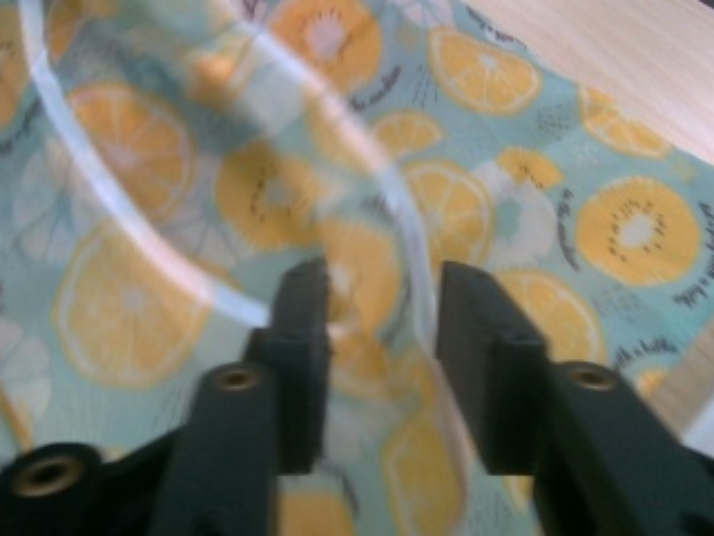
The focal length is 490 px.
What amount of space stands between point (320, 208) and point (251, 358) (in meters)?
0.090

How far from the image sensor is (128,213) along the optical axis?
0.531ft

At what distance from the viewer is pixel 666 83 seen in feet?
0.946

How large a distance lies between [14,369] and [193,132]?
0.097 metres

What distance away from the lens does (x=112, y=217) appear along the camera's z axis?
0.161m

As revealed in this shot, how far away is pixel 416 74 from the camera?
0.651 feet

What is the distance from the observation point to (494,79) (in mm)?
202

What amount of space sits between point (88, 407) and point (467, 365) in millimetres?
115

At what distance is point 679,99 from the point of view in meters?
0.282

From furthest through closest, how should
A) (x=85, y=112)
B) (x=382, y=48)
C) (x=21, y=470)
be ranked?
1. (x=382, y=48)
2. (x=85, y=112)
3. (x=21, y=470)

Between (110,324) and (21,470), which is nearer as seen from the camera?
(21,470)

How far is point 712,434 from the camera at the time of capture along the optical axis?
0.187m

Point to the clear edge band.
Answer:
(411, 240)

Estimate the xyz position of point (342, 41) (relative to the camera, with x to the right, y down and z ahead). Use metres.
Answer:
(-0.006, -0.092, 0.197)

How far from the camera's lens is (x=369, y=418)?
0.424 ft

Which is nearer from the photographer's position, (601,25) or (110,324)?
(110,324)

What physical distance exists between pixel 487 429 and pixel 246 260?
11.0 cm

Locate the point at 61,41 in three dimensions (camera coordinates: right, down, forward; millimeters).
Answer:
(-106, -82, 169)
